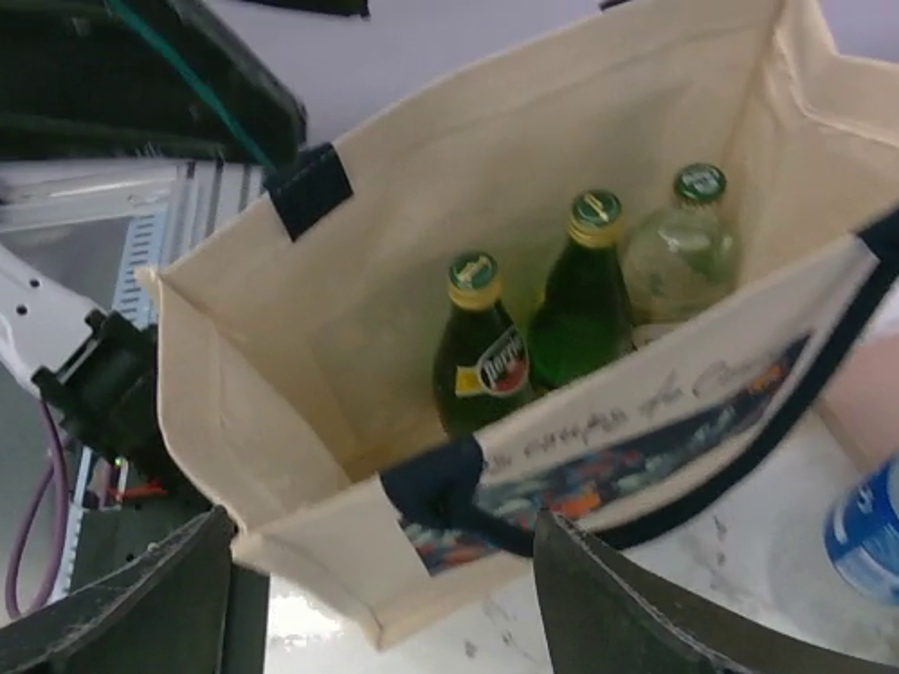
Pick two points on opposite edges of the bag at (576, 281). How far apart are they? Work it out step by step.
Actual size ~ 23.7 cm
Edges: (463, 71), (700, 510)
Size in pixels = sqrt((700 - 463)**2 + (510 - 71)**2) = 499 px
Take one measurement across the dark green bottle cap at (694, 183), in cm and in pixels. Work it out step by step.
Actual size ~ 2.7 cm
Edges: (674, 183), (726, 183)
Size in pixels = 726 - 674 = 52 px
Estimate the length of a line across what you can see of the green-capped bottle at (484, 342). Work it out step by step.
Actual size ~ 4.8 cm
Edges: (441, 345), (524, 340)
Size in pixels = sqrt((524 - 441)**2 + (345 - 340)**2) = 83 px
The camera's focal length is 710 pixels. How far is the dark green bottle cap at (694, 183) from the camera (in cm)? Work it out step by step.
Depth = focal length * actual size / size in pixels = 710 * 2.7 / 52 = 36.9 cm
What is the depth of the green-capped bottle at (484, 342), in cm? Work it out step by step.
Depth = focal length * actual size / size in pixels = 710 * 4.8 / 83 = 41.1 cm
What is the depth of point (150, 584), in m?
0.102
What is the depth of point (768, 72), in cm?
34.1
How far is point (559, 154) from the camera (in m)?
0.371
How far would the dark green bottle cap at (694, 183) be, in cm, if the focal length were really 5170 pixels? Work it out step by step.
Depth = focal length * actual size / size in pixels = 5170 * 2.7 / 52 = 268.4 cm
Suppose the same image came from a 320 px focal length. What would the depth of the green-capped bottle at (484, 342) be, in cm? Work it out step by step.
Depth = focal length * actual size / size in pixels = 320 * 4.8 / 83 = 18.5 cm
